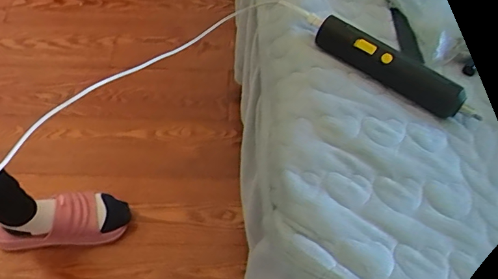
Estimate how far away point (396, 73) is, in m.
0.444
